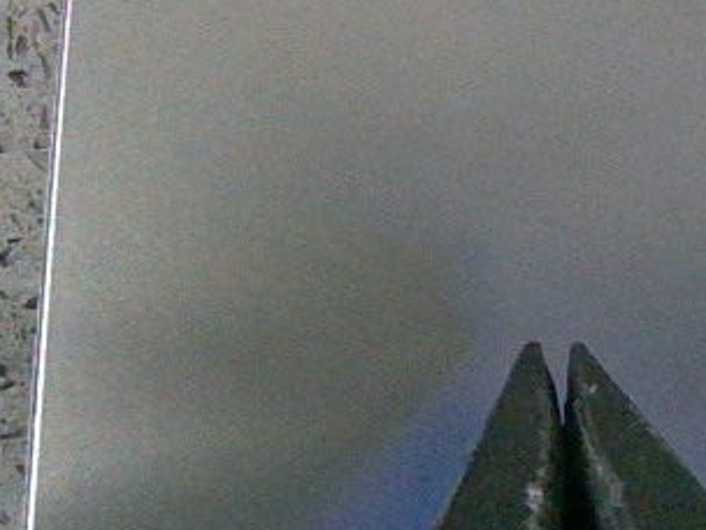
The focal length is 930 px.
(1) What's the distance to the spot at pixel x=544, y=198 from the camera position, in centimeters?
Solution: 11.1
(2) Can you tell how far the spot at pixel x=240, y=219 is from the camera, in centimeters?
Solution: 10.4
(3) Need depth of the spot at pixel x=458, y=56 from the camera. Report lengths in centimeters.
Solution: 10.8
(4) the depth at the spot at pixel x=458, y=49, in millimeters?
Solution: 108
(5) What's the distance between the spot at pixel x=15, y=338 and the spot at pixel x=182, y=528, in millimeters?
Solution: 31
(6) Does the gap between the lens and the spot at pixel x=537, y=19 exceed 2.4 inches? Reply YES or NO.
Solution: YES
